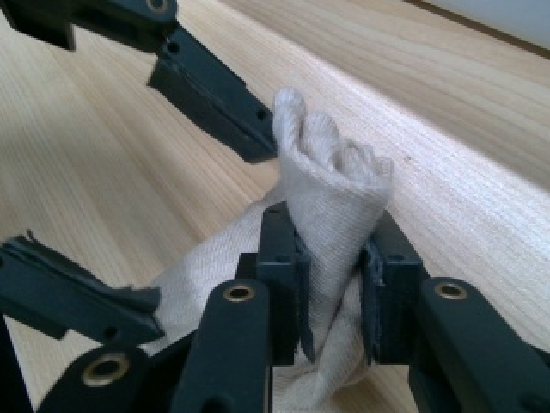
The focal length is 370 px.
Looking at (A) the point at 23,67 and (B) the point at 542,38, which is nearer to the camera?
(B) the point at 542,38

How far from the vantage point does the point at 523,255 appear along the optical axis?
10.5 cm

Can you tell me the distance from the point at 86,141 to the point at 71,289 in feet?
0.437

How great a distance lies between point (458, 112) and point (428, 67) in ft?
0.081

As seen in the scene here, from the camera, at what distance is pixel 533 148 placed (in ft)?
0.384

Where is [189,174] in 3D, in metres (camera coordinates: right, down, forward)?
(-0.036, -0.014, 0.161)

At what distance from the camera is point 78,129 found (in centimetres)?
20.0

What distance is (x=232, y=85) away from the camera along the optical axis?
0.096 meters

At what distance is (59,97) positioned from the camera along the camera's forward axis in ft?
0.717

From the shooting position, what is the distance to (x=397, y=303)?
0.066 metres

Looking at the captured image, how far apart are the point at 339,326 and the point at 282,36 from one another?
0.146 m

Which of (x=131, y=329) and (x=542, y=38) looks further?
(x=542, y=38)

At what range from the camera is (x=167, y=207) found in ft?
0.514

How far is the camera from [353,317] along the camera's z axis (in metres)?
0.080

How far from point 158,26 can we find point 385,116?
87 mm

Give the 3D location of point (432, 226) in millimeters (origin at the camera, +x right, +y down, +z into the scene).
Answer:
(51, 6, 117)

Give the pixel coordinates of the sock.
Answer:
(332,207)

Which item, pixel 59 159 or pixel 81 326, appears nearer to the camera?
pixel 81 326
